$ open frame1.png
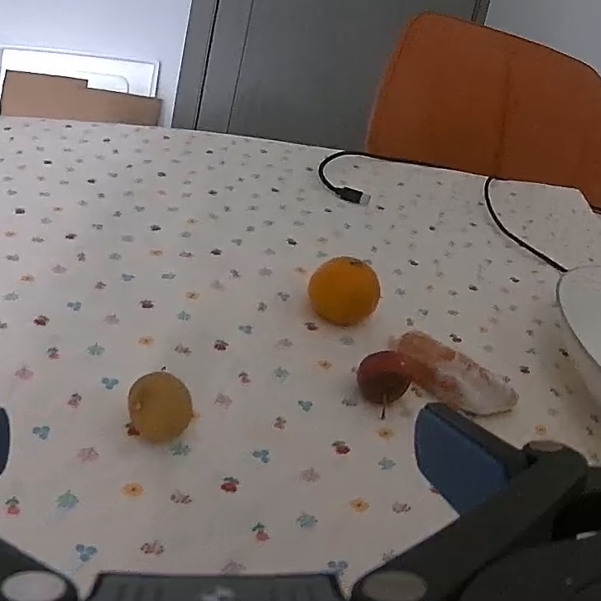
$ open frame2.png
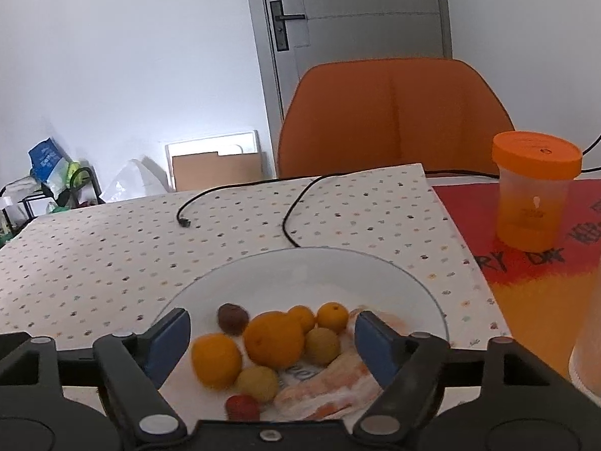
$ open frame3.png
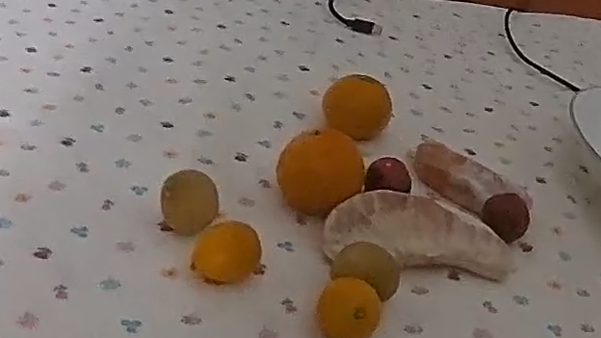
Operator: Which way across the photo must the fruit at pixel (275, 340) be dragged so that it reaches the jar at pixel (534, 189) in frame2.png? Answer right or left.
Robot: right
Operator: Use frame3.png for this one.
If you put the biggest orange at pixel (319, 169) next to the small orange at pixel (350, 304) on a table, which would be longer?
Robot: the biggest orange
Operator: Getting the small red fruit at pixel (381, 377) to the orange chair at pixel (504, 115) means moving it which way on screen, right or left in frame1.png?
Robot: right
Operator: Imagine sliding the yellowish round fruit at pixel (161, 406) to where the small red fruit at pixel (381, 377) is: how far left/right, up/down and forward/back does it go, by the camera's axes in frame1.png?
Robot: right: 98 mm / up: 3 mm / forward: 40 mm
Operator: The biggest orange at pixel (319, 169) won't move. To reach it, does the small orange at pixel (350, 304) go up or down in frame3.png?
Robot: up
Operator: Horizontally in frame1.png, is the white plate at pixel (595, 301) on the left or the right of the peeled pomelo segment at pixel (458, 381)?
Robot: right
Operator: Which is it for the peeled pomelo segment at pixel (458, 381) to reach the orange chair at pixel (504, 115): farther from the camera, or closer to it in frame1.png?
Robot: farther
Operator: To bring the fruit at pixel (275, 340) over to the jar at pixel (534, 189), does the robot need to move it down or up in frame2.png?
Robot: up
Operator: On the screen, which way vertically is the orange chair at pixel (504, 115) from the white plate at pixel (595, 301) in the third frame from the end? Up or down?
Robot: up
